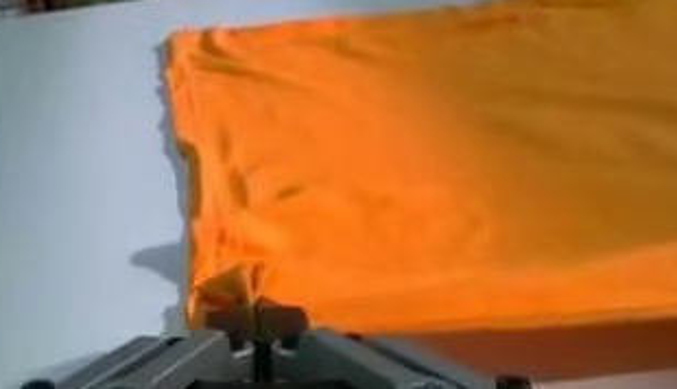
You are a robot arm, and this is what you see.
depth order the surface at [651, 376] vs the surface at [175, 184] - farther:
The surface at [175, 184]
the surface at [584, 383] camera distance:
0.281 m
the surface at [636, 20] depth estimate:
0.579 m
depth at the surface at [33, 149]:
0.436 m
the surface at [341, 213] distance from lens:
0.367 m
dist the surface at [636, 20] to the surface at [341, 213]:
0.339 m
